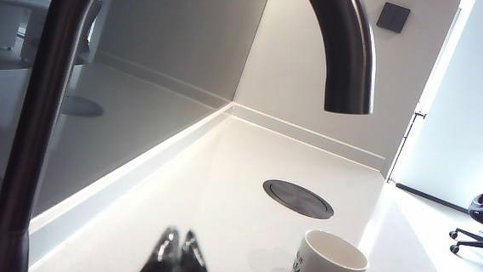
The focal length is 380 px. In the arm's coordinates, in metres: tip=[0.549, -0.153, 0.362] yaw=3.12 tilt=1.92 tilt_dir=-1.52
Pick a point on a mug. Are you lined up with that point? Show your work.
Mug: at (326, 264)
Spot straight below the gripper: below the picture
Gap right in the picture: about 0.189 m
Gap up in the picture: about 0.354 m
Picture right, in the arm's axes = (cos(yaw), sin(yaw)) = (cos(3.12), sin(3.12)) = (-1.000, 0.022)
Picture up, in the arm's axes = (-sin(yaw), cos(yaw)) = (-0.022, -1.000)
Move = gap right * picture right + gap up * picture up = 0.189 * (-1.000, 0.022) + 0.354 * (-0.022, -1.000) = (-0.197, -0.350) m
Target = tip + move = (0.549, -0.153) + (-0.197, -0.350) = (0.352, -0.503) m
Distance to move = sqrt((-0.197)^2 + (-0.350)^2) = 0.402 m
Lined up (within 0.02 m)? 0.402 >= 0.02, so no
